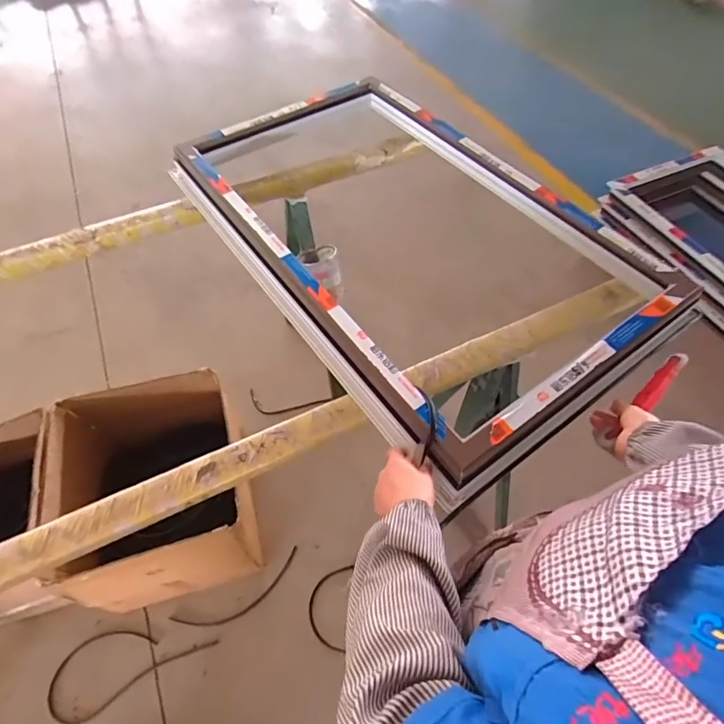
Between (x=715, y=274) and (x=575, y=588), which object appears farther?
(x=715, y=274)

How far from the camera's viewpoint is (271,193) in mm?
1119

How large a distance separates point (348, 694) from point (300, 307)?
1.938 ft

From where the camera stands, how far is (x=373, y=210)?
2.100m

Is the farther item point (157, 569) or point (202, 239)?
point (202, 239)

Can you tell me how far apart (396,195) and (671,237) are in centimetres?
116.4

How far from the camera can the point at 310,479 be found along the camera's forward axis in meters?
1.464

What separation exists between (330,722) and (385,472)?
1.017 m

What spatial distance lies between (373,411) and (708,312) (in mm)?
1609

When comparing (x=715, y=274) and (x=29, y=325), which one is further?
(x=29, y=325)

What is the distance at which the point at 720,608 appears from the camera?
0.191m

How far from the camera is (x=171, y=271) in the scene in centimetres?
208.1

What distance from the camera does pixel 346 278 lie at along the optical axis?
2.275 m

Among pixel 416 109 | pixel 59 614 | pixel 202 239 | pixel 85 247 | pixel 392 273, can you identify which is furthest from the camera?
pixel 392 273

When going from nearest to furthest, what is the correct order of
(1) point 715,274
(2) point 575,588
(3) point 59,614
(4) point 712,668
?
(4) point 712,668, (2) point 575,588, (3) point 59,614, (1) point 715,274

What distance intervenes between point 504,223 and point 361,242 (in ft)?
2.305

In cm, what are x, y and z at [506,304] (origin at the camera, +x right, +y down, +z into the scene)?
(81.6, -32.4, 253.7)

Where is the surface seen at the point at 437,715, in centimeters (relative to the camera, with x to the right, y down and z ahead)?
(4.4, 20.5, 26.1)

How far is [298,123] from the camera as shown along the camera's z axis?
1170 millimetres

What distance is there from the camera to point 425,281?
240.8cm

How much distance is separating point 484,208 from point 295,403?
126.8 centimetres

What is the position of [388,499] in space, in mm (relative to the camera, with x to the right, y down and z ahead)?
(32, 166, 543)

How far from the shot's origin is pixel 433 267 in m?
2.364
